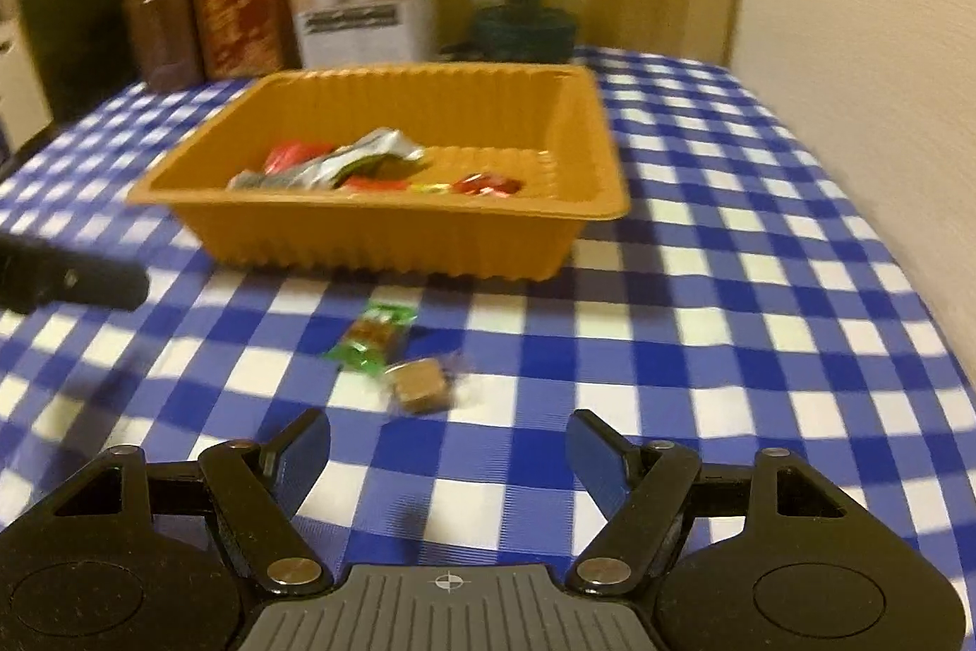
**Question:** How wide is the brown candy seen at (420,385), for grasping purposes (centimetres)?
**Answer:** About 2.6 centimetres, judging by the image.

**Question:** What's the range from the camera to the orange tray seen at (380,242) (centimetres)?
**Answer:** I'd estimate 27.4 centimetres.

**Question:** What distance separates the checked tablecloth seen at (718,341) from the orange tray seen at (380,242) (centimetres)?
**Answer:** The distance is about 18.4 centimetres.

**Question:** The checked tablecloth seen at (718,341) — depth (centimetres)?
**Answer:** Roughly 24.5 centimetres.

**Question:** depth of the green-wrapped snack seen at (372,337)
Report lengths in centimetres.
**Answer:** Around 24.3 centimetres.

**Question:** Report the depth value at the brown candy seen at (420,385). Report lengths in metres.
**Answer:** Maybe 0.220 metres.

